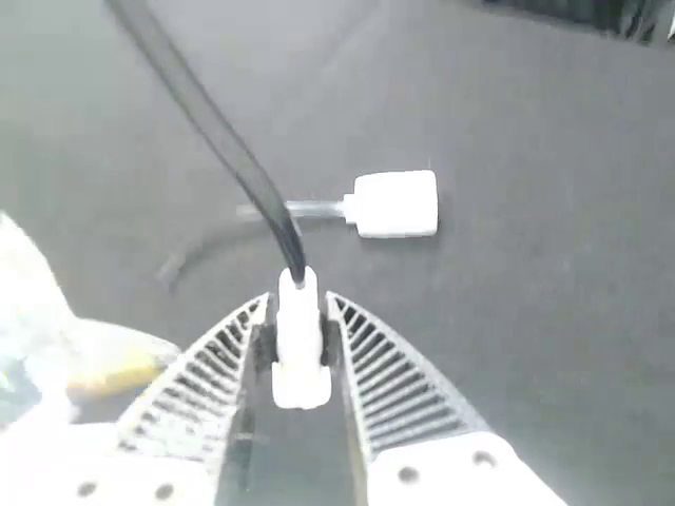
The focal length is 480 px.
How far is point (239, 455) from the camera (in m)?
0.089
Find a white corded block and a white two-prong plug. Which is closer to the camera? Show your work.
White corded block: at (393, 205), depth ≈ 29.1 cm
White two-prong plug: at (299, 352), depth ≈ 12.2 cm
Depths: 12.2 < 29.1
Closer to the camera: white two-prong plug
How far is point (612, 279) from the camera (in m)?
0.263
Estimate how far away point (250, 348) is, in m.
0.108
